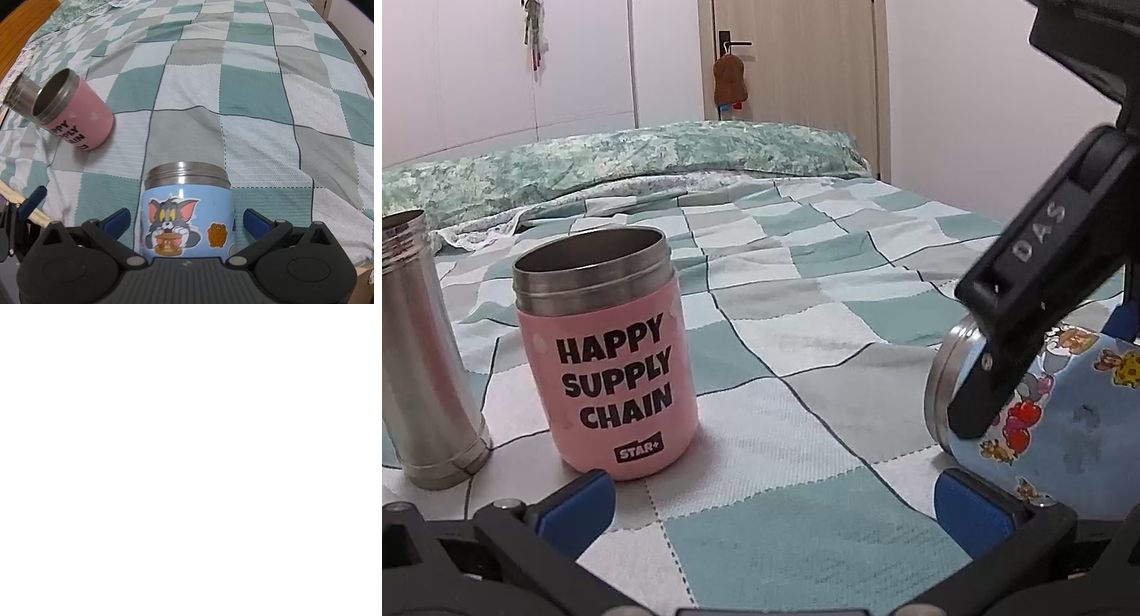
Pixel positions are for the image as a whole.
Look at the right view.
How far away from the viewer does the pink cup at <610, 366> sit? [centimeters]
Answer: About 21.2 cm
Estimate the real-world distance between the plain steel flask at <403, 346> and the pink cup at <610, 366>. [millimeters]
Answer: About 118 mm
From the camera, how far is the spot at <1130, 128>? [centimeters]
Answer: About 12.3 cm
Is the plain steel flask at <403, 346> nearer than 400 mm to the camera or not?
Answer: Yes
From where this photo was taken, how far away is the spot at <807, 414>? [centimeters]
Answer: About 28.3 cm
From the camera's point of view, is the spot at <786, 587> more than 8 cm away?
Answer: Yes
